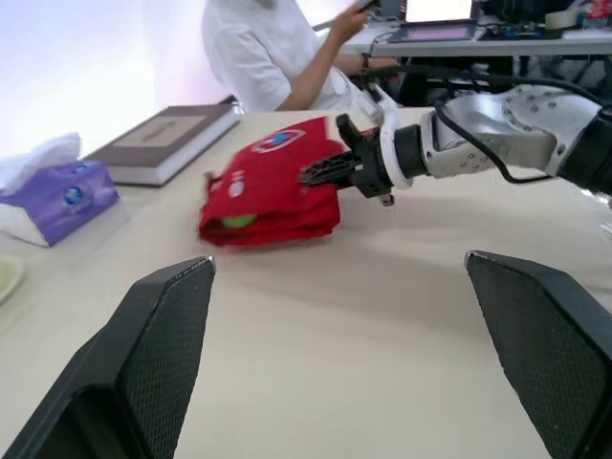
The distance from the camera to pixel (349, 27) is 91.1 centimetres.
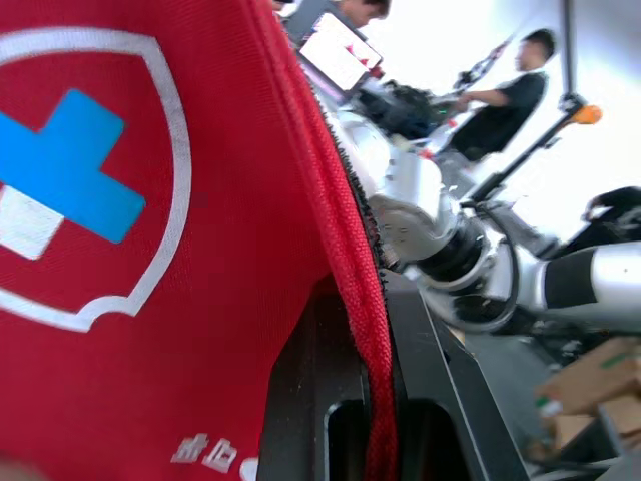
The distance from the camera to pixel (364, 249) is 6.5 centimetres.
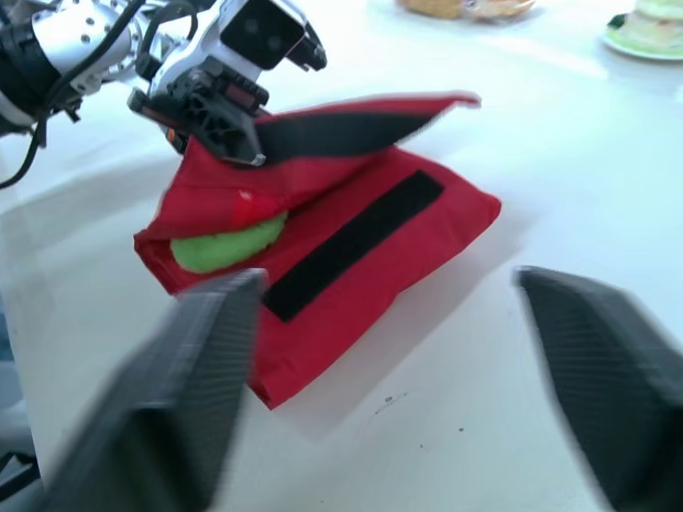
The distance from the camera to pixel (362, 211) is 24.5 centimetres.
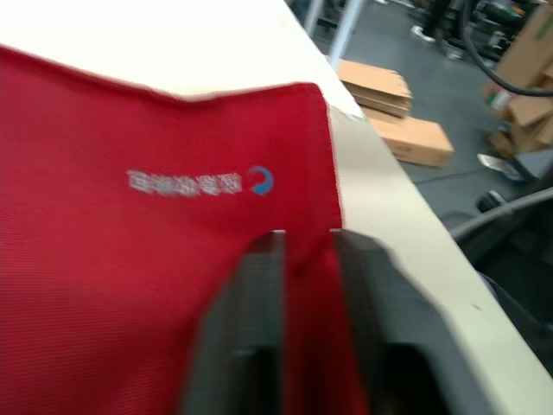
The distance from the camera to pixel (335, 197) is 11.6 centimetres.
